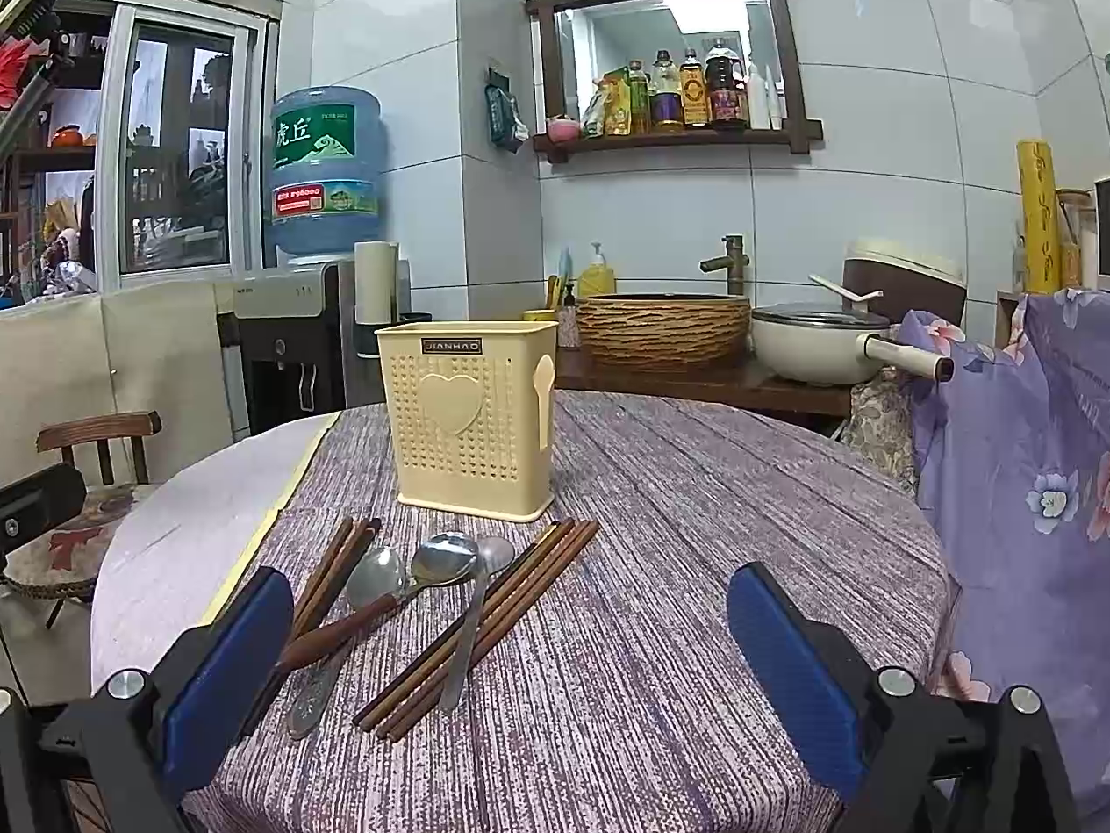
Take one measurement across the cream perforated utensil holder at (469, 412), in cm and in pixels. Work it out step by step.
True size ≈ 15.8 cm
Edge pixels: (466, 322), (466, 513)
Apparent size = 513 - 322 = 191 px
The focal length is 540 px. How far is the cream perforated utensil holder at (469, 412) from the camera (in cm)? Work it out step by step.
Distance from the camera = focal length · true size / apparent size = 540 · 15.8 / 191 = 44.7 cm
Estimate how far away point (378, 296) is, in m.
1.03
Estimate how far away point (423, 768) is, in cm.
19.1
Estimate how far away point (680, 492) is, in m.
0.47
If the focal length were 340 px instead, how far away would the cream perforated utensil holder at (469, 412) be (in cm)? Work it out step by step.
Distance from the camera = focal length · true size / apparent size = 340 · 15.8 / 191 = 28.1 cm
